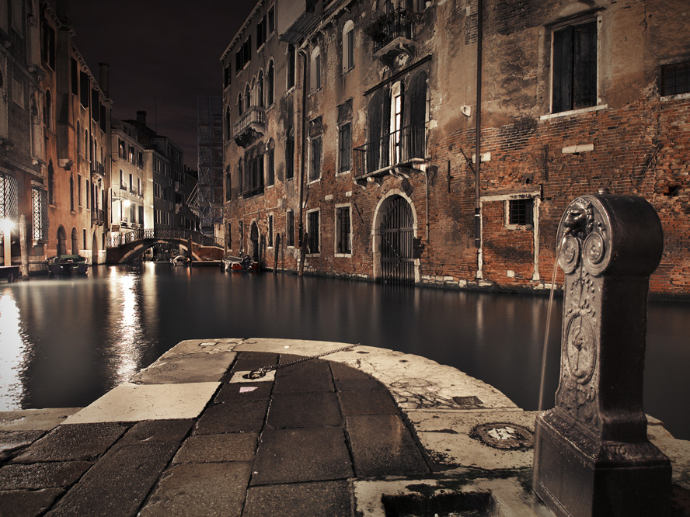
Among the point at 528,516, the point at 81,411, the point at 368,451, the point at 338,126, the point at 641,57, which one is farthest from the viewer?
the point at 338,126

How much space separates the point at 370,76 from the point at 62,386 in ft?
46.7

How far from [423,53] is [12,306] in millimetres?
12483

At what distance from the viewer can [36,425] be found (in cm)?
279

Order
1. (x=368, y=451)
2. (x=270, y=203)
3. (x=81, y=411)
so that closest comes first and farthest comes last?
(x=368, y=451), (x=81, y=411), (x=270, y=203)

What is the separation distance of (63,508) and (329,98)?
17.8m

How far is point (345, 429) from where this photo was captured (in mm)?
2638

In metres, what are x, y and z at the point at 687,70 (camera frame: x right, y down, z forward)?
(7.40, -4.07, 8.91)

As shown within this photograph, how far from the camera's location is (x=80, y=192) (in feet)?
91.5

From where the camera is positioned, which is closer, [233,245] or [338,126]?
[338,126]

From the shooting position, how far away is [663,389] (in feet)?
11.5

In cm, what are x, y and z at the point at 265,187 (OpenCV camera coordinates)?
(-446, -400, 2403)

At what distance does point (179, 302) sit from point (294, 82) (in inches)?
568

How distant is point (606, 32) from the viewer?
9.63m

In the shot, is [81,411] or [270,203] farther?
[270,203]

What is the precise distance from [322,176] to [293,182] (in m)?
2.79

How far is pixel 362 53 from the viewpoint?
1564 centimetres

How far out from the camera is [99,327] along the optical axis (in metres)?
6.66

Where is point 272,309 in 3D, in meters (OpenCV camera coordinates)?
(-1.44, 1.02, 8.53)

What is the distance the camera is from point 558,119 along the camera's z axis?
10.2 meters

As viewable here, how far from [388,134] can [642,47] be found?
710cm

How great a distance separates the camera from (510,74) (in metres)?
10.9
